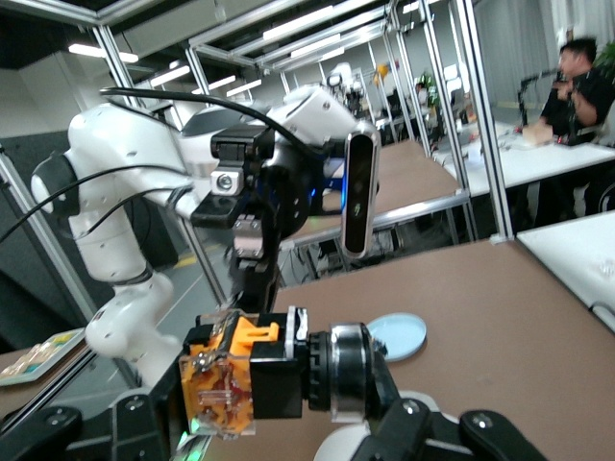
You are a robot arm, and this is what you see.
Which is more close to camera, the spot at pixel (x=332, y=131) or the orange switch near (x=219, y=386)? The orange switch near (x=219, y=386).
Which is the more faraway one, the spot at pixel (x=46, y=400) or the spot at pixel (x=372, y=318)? The spot at pixel (x=46, y=400).
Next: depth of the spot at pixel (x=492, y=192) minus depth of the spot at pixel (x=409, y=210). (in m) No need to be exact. -0.7 m.
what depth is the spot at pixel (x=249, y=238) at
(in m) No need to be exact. 0.3 m.
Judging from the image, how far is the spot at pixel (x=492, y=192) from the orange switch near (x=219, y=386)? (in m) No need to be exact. 1.4 m.
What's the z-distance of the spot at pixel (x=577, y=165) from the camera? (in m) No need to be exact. 1.9 m.
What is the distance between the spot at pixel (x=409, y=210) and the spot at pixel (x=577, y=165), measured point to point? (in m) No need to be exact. 0.9 m.
